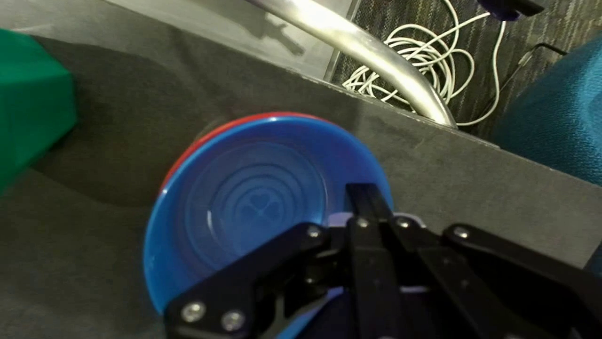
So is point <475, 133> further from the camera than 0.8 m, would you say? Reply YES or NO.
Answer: YES
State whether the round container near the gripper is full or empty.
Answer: It looks empty, with its bottom visible.
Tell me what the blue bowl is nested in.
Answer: The blue bowl is nested in a red one.
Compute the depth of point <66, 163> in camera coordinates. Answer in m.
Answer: 0.195 m
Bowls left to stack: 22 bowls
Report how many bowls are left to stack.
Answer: 22 bowls
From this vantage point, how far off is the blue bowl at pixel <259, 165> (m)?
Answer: 0.197 m
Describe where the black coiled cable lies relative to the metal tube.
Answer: The coiled cable is white, not black, and it lies just beyond the curved metal tube.
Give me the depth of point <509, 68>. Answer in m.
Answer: 1.202 m
